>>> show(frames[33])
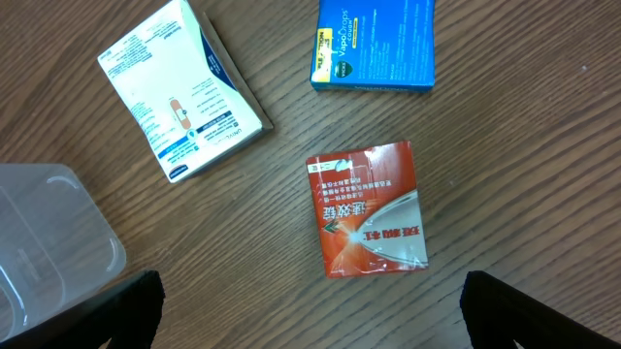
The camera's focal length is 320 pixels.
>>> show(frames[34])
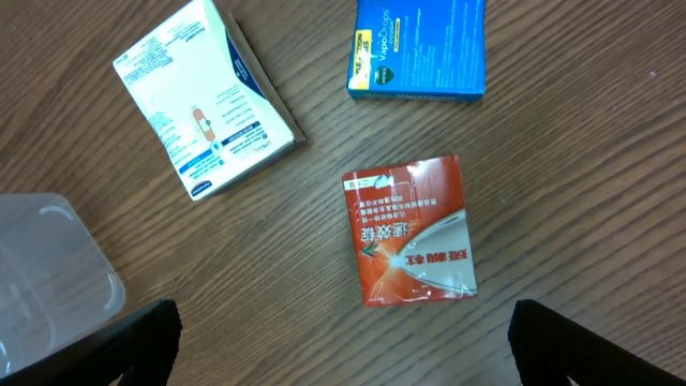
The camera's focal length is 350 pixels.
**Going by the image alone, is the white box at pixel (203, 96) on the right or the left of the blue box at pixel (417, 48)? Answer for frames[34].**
left

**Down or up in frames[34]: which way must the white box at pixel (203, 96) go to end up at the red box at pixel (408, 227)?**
down

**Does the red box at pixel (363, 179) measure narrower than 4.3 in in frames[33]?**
yep

